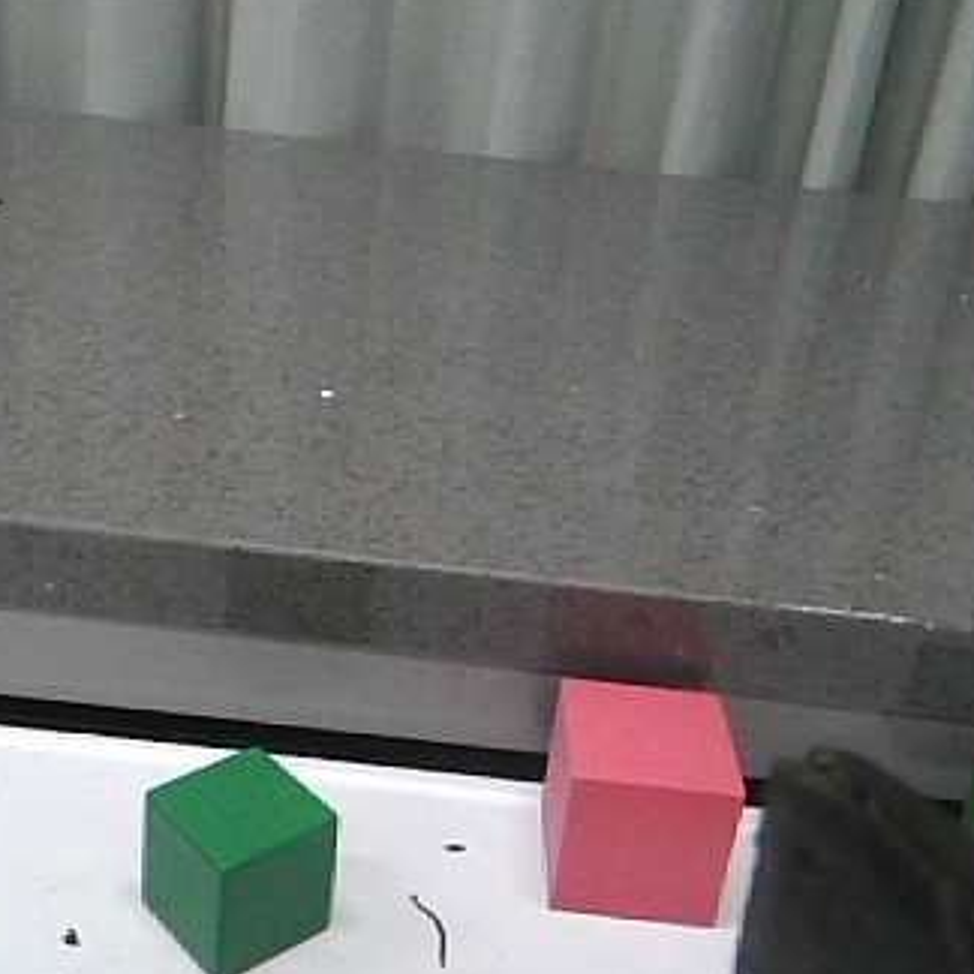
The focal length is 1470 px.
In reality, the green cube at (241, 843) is 2.9 in wide.
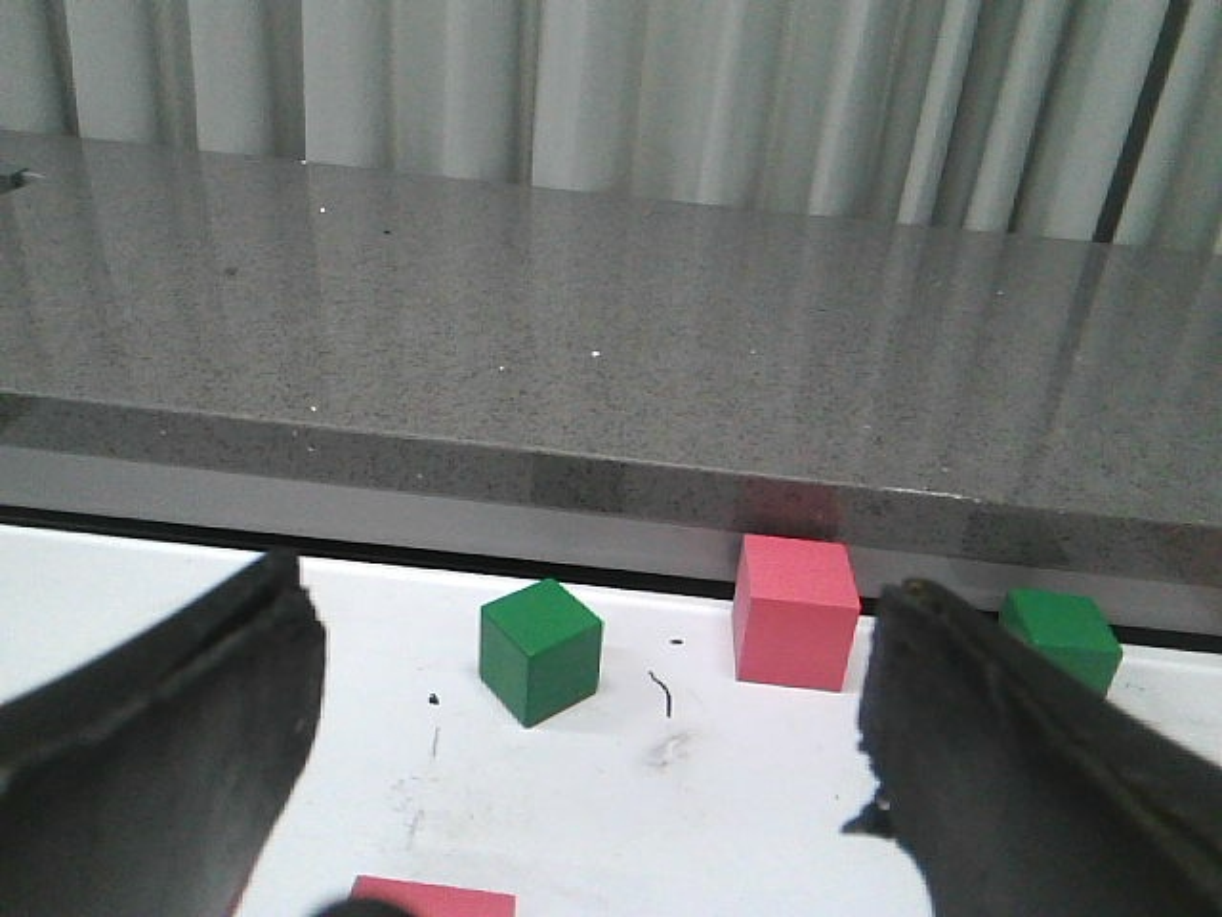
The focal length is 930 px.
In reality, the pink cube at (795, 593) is 2.7 in wide.
